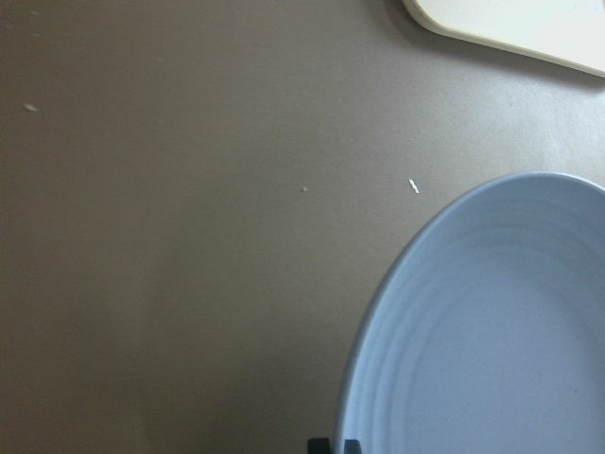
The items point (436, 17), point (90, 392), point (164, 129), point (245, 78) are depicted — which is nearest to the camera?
point (90, 392)

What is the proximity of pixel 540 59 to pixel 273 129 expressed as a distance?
26.4cm

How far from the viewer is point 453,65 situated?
30.5 cm

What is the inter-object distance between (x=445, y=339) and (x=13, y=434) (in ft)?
0.554

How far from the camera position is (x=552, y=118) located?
35.6 cm

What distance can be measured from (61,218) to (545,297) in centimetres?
21.3

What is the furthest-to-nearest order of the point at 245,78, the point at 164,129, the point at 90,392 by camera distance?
the point at 245,78 → the point at 164,129 → the point at 90,392

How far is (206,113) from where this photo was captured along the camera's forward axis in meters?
0.211

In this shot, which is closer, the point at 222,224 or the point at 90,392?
the point at 90,392

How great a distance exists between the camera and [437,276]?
17.9cm

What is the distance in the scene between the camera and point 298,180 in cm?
23.0

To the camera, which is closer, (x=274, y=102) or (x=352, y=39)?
(x=274, y=102)

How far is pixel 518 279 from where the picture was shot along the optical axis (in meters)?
0.198

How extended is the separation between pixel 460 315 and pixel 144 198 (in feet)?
0.477

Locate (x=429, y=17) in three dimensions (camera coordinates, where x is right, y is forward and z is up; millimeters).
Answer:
(84, 292, 141)

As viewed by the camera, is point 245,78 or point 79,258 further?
point 245,78

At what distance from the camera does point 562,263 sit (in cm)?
20.4

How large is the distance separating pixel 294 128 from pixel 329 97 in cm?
3.2

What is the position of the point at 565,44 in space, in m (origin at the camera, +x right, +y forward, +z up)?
(0.227, 0.378, 0.159)

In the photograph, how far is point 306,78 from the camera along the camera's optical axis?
24.3cm

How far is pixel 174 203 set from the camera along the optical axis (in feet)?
0.646

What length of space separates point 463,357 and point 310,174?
116 mm

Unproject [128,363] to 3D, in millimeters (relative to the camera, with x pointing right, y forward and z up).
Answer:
(-71, 178, -54)
